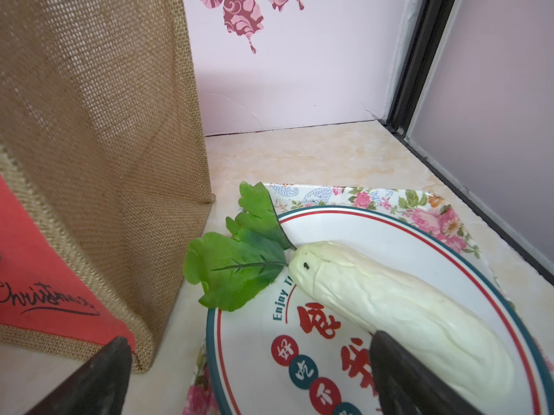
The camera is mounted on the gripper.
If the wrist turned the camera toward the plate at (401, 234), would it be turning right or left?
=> right
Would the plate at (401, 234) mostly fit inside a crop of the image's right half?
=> yes
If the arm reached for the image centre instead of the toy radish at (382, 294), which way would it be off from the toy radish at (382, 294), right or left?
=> left
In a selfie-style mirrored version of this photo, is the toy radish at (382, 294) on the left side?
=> yes
